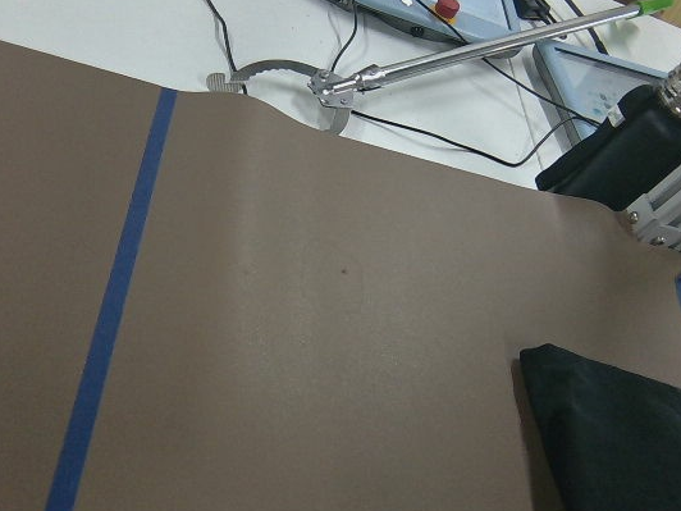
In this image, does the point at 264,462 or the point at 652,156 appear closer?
the point at 264,462

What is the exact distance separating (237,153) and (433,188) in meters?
0.141

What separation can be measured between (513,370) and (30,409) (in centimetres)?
25.8

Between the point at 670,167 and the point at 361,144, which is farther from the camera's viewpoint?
the point at 670,167

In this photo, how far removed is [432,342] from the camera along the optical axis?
34.7 centimetres

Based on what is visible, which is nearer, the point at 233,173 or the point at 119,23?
the point at 233,173

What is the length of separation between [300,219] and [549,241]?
0.193 m

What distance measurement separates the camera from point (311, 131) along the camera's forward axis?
410mm

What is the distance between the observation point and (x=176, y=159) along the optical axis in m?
0.355

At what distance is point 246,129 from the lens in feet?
1.274

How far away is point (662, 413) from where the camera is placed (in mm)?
377

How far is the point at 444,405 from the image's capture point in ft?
1.072

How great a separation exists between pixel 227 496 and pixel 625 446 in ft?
0.767

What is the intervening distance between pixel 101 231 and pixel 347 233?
14.2 cm

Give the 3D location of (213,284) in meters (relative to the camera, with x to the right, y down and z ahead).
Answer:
(-0.068, 0.016, 0.316)

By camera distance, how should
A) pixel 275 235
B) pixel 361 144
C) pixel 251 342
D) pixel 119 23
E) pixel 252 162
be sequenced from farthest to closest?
pixel 119 23 → pixel 361 144 → pixel 252 162 → pixel 275 235 → pixel 251 342

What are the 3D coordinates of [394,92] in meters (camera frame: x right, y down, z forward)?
(0.060, -0.181, 0.659)

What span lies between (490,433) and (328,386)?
0.095 m

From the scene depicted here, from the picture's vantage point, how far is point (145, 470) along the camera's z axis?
0.254m

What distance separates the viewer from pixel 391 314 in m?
0.347

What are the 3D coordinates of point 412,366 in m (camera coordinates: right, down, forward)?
(0.040, 0.062, 0.333)

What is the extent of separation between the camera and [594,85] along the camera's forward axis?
783mm

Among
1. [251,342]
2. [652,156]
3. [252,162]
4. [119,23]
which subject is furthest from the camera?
[119,23]
